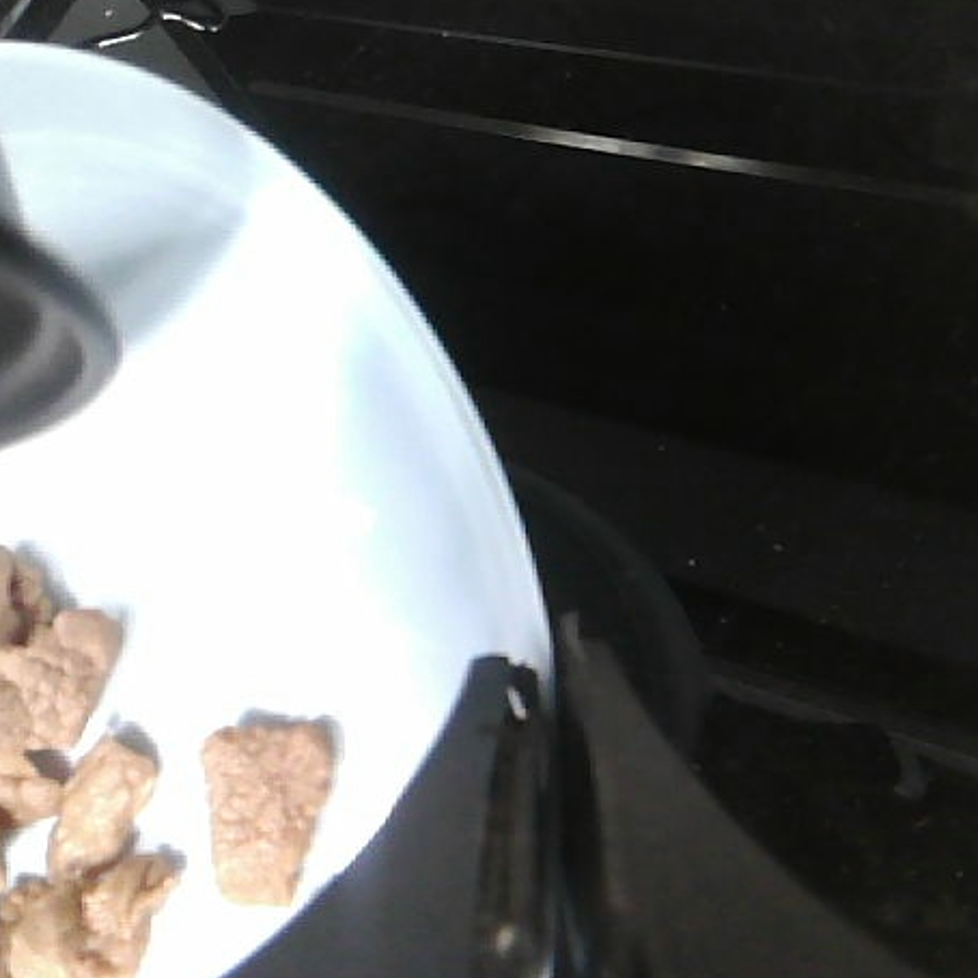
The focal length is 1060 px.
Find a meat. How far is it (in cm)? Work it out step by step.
Pixel: (266, 770)
Edges: (268, 724), (268, 903)
Size in pixels = 903 - 724 = 179 px
Actual size ≈ 2.2 cm
Depth = focal length · actual size / size in pixels = 1060 · 2.2 / 179 = 13.0 cm
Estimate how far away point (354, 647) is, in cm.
13.3
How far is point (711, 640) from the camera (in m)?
0.198
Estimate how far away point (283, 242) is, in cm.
12.5
